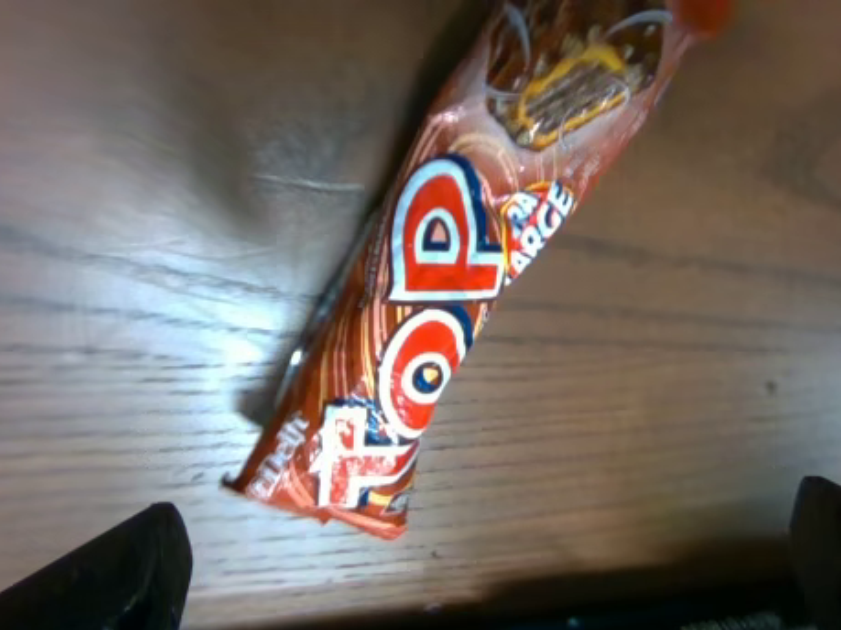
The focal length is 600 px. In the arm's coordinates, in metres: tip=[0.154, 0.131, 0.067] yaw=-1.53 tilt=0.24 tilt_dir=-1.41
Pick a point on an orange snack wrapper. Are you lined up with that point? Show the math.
Orange snack wrapper: at (552, 90)
Going straight down, the gripper lands at: (423, 386)
Offset right in the image ≈ 0.032 m
Offset up in the image ≈ 0.066 m
Image right, in the arm's axes = (cos(yaw), sin(yaw)) = (cos(-1.53), sin(-1.53)) = (0.041, -0.999)
Image up, in the arm's axes = (-sin(yaw), cos(yaw)) = (0.999, 0.041)
Move = offset right × image right + offset up × image up = 0.032 × (0.041, -0.999) + 0.066 × (0.999, 0.041) = (0.067, -0.029) m
New position = tip + move = (0.154, 0.131) + (0.067, -0.029) = (0.221, 0.102) m
Distance to move = √(0.067² + (-0.029)²) = 0.073 m
Lined up (within 0.02 m)? 0.073 ≥ 0.02, so no
